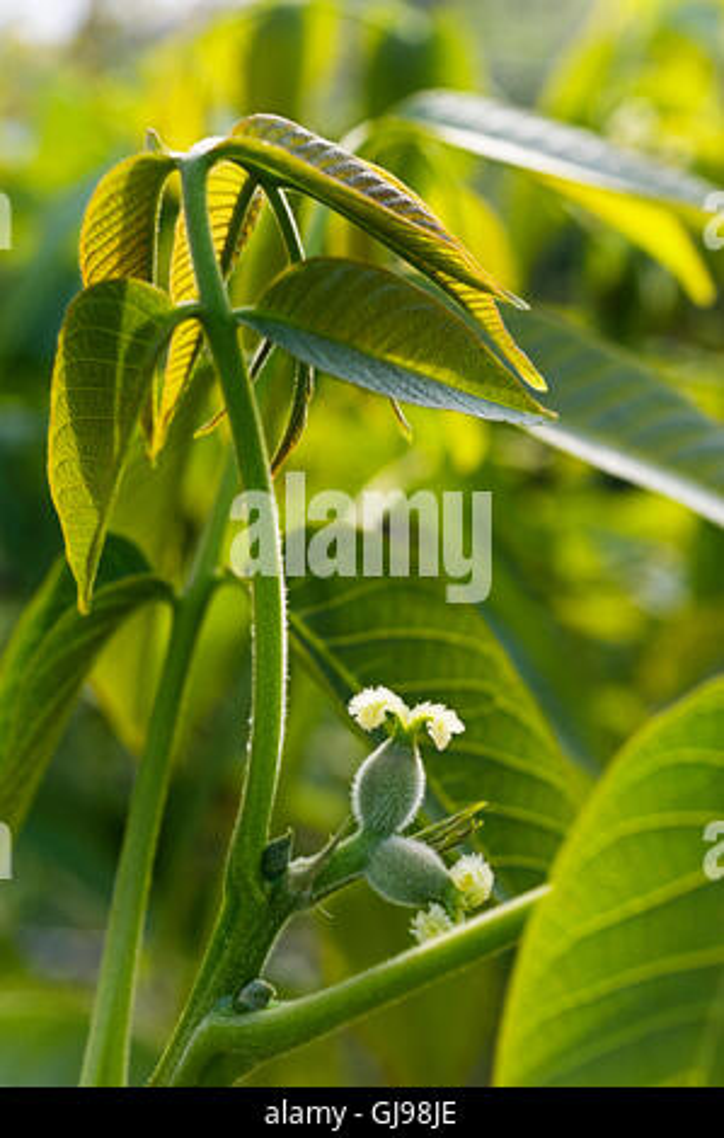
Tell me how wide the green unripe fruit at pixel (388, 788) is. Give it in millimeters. 8 mm.
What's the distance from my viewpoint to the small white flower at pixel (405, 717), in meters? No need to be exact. 0.28 m.
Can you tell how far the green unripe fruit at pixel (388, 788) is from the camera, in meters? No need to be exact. 0.28 m.
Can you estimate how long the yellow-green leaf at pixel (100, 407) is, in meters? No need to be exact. 0.04 m.
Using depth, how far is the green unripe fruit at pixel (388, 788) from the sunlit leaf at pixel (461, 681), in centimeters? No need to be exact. 6 cm.
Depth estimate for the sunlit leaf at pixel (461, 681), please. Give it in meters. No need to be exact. 0.34 m.
